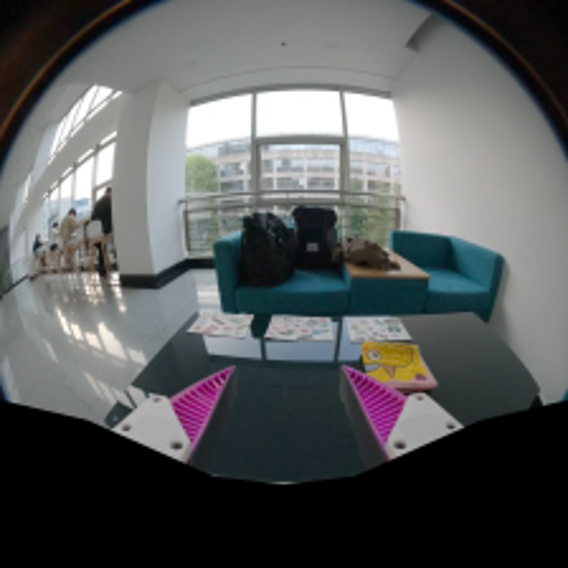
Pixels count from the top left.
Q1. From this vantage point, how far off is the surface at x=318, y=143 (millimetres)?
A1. Approx. 2690 mm

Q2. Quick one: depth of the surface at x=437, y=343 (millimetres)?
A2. Approx. 563 mm

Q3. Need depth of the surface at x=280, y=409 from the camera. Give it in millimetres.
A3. Approx. 408 mm

